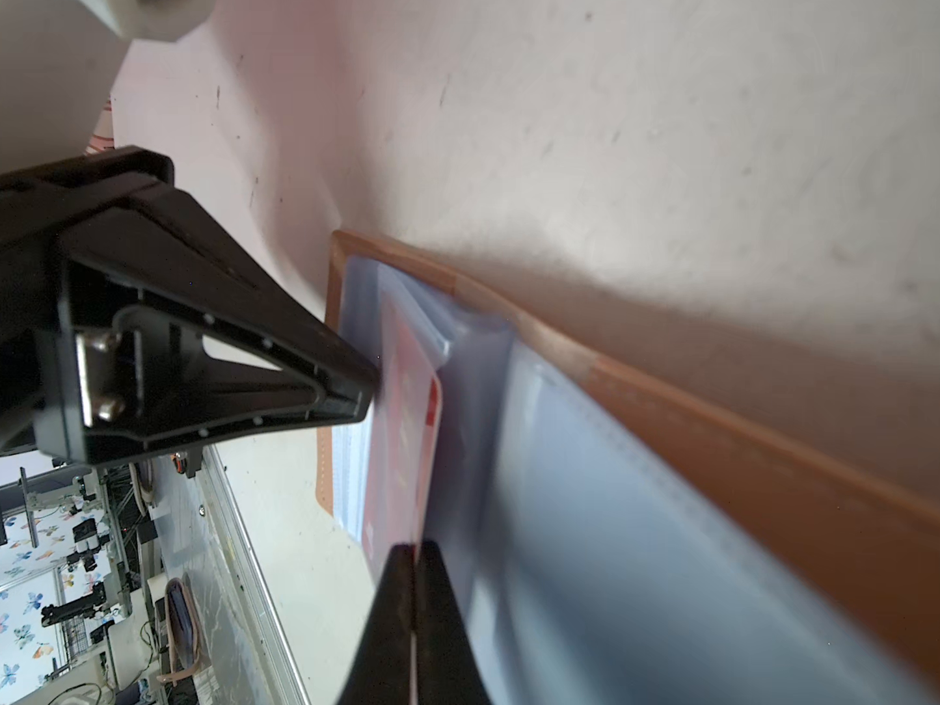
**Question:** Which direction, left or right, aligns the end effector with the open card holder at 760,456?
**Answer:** Right.

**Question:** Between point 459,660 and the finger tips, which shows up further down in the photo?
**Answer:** Point 459,660.

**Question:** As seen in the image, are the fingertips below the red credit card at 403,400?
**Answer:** Yes.

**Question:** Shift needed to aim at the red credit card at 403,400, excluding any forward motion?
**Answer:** Left 0.002 metres, then up 0.023 metres.

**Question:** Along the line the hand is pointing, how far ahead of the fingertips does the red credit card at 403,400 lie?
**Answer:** 0.024 metres.

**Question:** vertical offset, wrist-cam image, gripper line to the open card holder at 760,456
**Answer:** Up 0.042 metres.

